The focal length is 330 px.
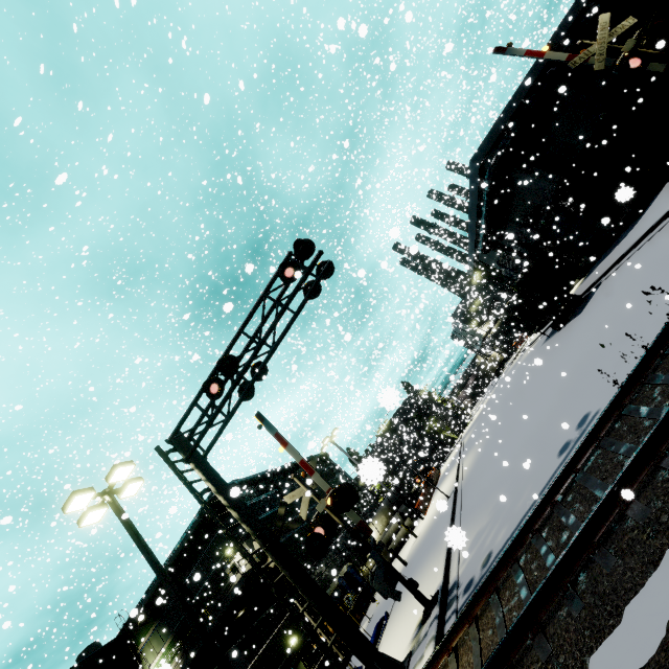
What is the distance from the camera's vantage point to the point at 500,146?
22.3 meters

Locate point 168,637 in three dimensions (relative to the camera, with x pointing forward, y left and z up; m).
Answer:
(28.09, 13.92, -25.42)

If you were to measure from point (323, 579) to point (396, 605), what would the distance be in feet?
54.5

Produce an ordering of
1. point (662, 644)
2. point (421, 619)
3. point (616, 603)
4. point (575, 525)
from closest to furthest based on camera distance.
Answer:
point (662, 644)
point (616, 603)
point (575, 525)
point (421, 619)

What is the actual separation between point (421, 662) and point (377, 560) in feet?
7.61

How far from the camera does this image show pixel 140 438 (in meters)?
10.8

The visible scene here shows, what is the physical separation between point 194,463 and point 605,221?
41.3ft

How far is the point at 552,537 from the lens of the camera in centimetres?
564

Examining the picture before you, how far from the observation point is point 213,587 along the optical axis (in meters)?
27.4

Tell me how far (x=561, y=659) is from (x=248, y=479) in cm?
3041

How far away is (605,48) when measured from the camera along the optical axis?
32.4 feet

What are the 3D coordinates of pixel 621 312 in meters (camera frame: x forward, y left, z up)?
(11.22, -9.62, 0.75)

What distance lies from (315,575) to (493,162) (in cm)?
3387

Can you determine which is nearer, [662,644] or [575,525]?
[662,644]

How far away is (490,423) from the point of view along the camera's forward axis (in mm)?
27797

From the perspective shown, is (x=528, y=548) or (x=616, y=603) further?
(x=528, y=548)

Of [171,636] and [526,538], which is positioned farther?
[171,636]

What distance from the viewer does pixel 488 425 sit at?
28297 mm

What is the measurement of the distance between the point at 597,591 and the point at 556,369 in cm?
1391

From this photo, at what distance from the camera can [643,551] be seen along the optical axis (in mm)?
3648

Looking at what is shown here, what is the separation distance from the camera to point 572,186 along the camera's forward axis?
21141 millimetres

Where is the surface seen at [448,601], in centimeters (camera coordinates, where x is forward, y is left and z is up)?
(862, -295, -689)

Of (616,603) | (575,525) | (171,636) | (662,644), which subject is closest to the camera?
(662,644)
